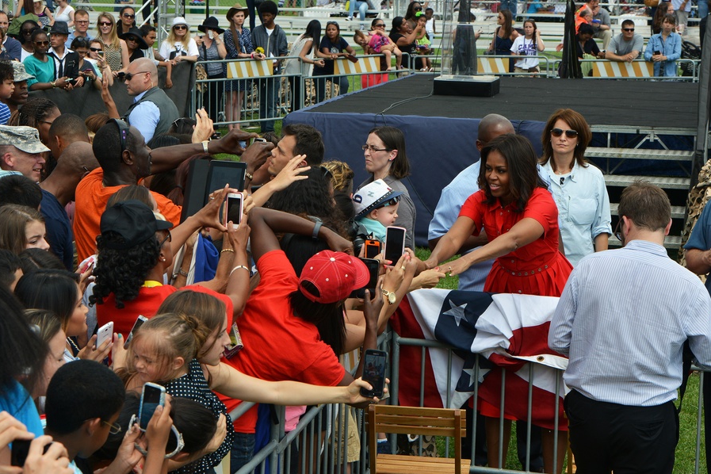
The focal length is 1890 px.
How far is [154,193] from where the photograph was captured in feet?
36.7

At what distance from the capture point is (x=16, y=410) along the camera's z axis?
489 cm

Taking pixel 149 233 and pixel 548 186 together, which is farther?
pixel 548 186

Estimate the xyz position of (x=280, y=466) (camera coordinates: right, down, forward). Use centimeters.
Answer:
(-31, 96, 790)

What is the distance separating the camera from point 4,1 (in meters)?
57.3

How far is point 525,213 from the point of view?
10.4 m

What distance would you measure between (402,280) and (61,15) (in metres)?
40.3

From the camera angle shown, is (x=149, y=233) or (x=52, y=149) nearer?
(x=149, y=233)

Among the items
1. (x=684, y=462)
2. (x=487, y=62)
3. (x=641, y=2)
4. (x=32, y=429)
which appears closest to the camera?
(x=32, y=429)

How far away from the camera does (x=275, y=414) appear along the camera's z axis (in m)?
7.68

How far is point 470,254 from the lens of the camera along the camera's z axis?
10267 millimetres

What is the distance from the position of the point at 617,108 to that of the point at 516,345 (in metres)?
14.2

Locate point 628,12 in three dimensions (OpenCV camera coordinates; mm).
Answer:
(9178, -7542, 63524)

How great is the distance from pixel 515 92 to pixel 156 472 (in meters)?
21.8

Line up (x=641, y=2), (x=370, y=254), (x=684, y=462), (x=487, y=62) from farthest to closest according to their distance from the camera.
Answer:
1. (x=641, y=2)
2. (x=487, y=62)
3. (x=684, y=462)
4. (x=370, y=254)

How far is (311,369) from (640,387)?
4.80 feet

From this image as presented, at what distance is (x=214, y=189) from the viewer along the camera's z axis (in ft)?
32.4

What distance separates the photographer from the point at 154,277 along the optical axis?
26.6 ft

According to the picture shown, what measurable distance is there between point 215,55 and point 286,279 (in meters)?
23.6

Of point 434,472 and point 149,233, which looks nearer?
point 149,233

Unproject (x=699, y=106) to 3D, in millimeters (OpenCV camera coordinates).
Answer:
(3530, -1338, 19423)

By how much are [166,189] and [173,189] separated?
0.16 meters

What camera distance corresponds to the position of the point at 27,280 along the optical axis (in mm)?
7022
